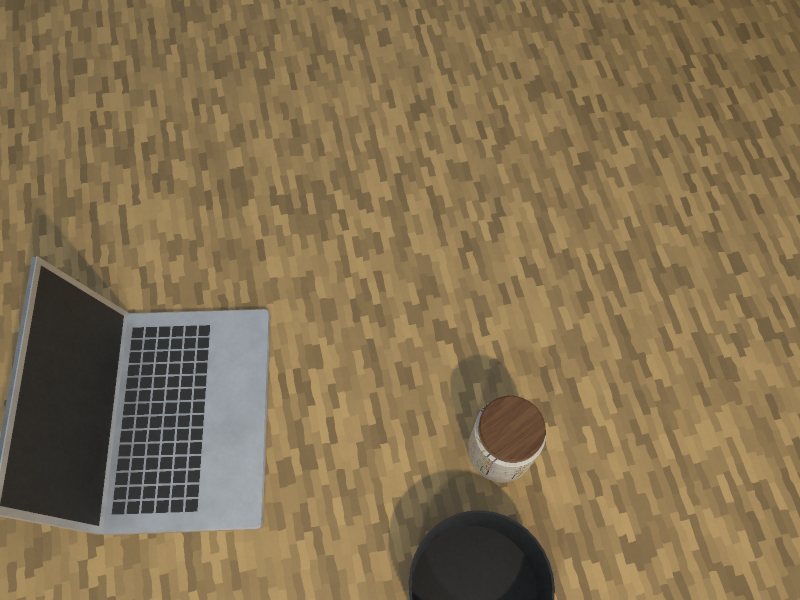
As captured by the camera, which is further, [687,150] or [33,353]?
[687,150]

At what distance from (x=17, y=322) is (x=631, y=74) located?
1062mm

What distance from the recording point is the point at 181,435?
3.461 ft

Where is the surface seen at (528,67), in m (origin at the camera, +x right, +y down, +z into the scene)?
(0.221, -0.400, 1.337)

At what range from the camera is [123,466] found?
103.7 cm

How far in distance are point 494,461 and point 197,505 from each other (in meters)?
0.393

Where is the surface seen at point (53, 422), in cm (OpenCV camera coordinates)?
(-42.2, 14.9, 94.6)

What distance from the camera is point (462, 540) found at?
1010mm

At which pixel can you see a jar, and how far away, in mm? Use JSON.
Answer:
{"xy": [506, 438], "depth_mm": 947}

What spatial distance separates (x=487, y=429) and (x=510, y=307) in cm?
25.5

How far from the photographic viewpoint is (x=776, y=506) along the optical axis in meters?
1.035

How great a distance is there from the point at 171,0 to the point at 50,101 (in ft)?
0.936

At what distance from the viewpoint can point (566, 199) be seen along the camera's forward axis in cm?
122.8

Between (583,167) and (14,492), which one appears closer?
(14,492)

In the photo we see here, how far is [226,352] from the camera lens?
1.106 meters

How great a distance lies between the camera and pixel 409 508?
1.030 metres

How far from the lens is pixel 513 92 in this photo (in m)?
1.314
